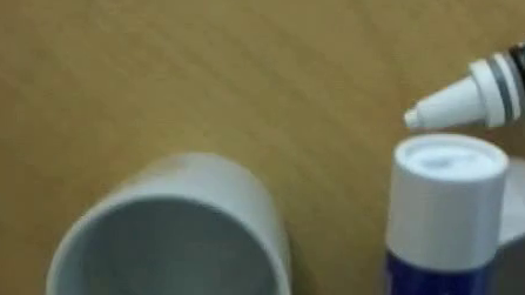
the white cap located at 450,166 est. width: 18mm.
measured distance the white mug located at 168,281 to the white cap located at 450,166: 220mm.
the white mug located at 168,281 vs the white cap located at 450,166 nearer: The white cap.
